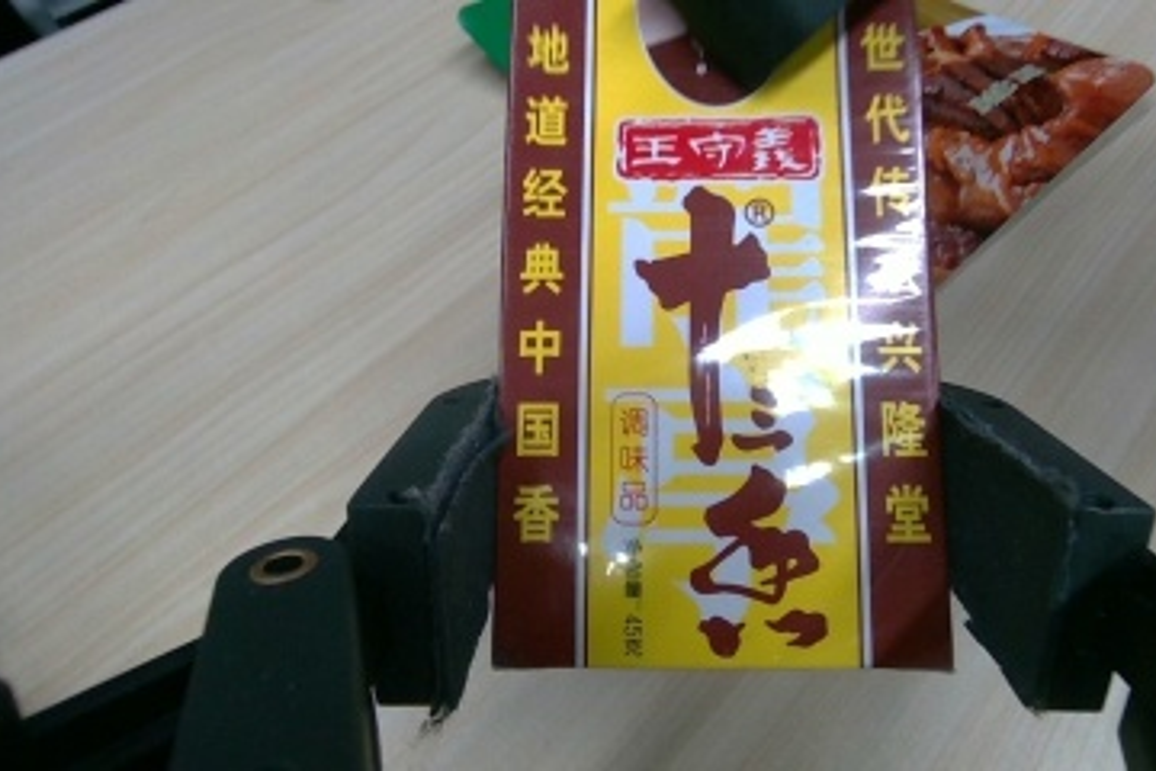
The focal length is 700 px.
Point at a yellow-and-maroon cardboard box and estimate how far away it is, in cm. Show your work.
Location: (720, 531)
Edges: (722, 78), (722, 666)
Span in pixels = 666 - 78 = 588 px
Physical span: about 7.9 cm
Distance from the camera = focal length * physical span / span in pixels = 700 * 7.9 / 588 = 9.4 cm
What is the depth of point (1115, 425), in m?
0.185
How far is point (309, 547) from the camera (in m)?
0.068
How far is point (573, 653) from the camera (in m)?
0.087
